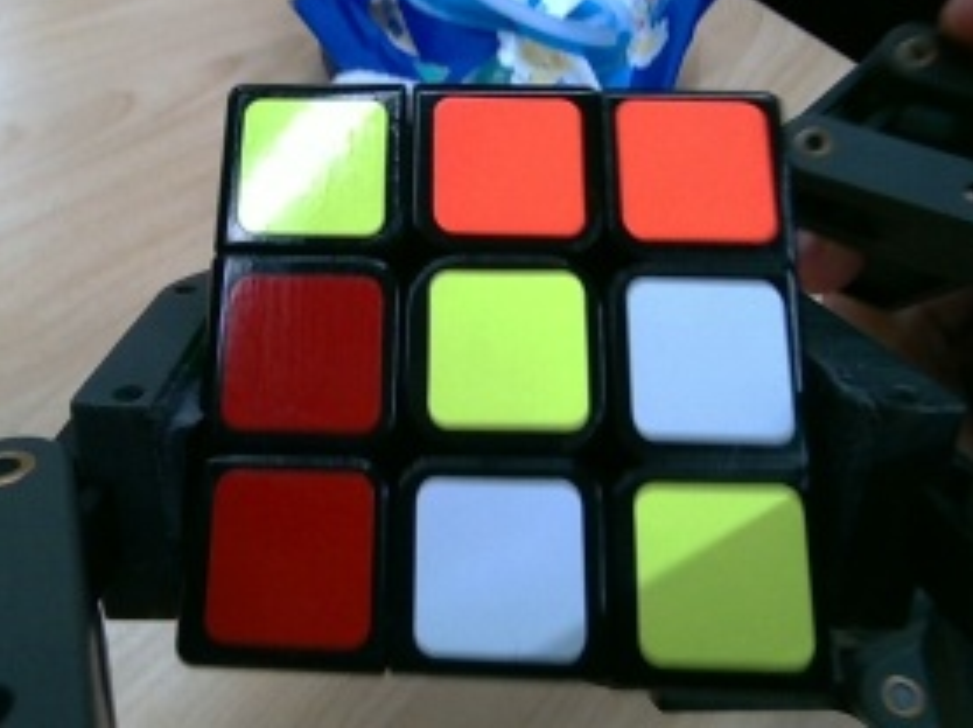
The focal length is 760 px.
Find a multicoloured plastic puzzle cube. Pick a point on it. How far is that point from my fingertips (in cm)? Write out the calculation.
Where the fingertips would meet: pixel (462, 321), depth ≈ 11.2 cm
Multicoloured plastic puzzle cube: pixel (502, 470), depth ≈ 7.5 cm
Ahead = object depth - fingertip depth = 7.5 - 11.2 = -3.7 cm
Right of the fingertips ≈ 0.1 cm
Down from the fingertips ≈ 1.4 cm
Straight-line distance = sqrt(ahead^2 + right^2 + down^2) = sqrt((-3.7)^2 + 0.1^2 + 1.4^2) = 4.0 cm
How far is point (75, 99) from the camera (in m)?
0.270
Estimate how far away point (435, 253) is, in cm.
8.1
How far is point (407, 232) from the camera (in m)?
0.081
